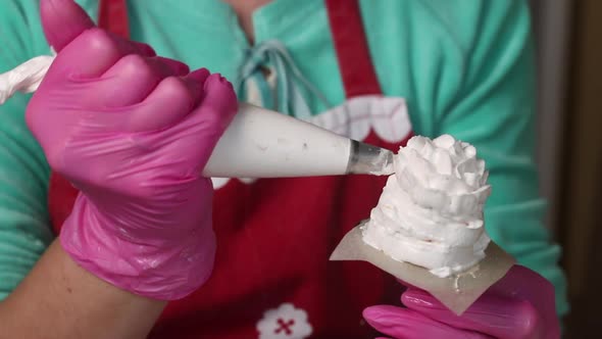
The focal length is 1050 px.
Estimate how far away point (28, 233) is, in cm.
67.9
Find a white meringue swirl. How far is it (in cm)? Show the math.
Location: (433, 207)
Edge pixels: (420, 265), (447, 135)
Size in the image = √((447 - 420)² + (265 - 135)²) = 133 px
Physical size ≈ 7.0 cm
Distance from the camera = focal length · physical size / size in the image = 1050 · 7.0 / 133 = 55.3 cm
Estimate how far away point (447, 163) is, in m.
0.548
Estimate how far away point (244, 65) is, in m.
0.722
